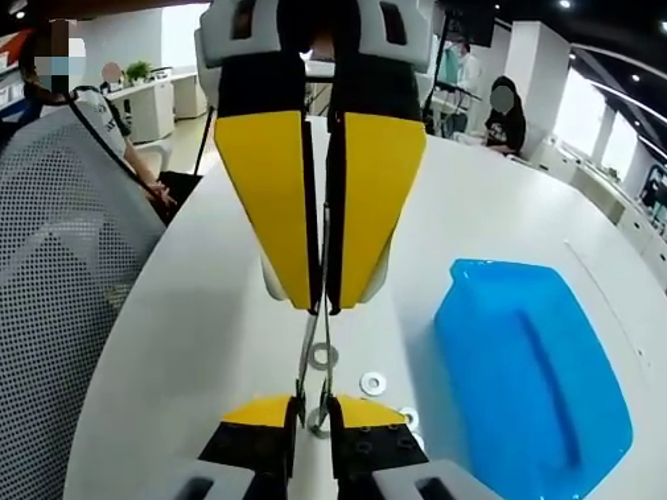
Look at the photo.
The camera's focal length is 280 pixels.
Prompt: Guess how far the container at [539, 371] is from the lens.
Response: 16 centimetres

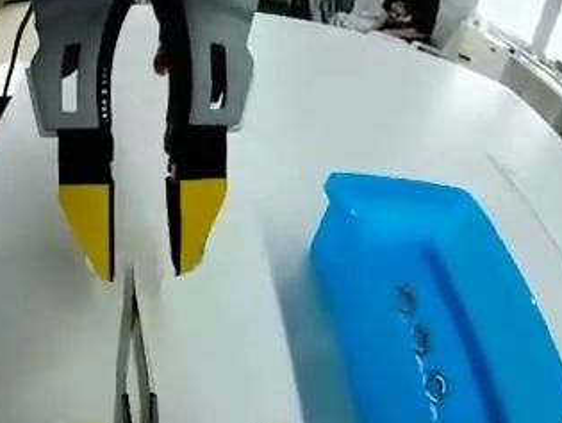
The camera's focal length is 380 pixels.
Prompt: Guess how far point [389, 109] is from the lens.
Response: 46 centimetres

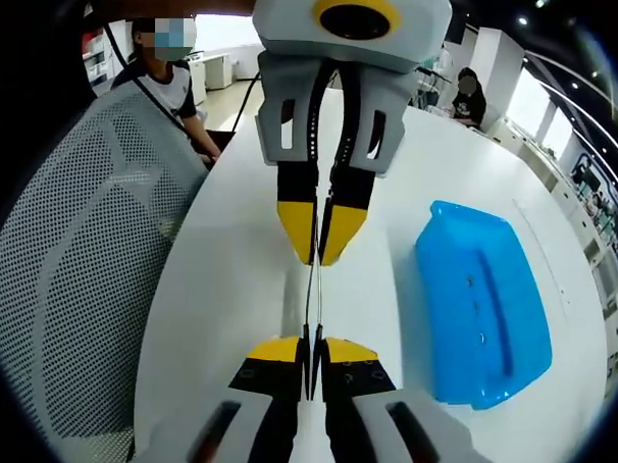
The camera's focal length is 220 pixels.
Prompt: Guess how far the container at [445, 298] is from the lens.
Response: 13 centimetres

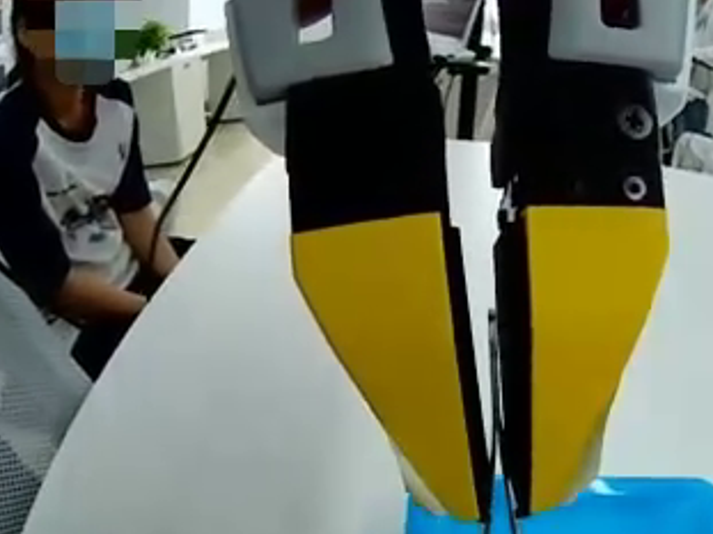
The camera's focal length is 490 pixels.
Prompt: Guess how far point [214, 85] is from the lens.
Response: 385 centimetres

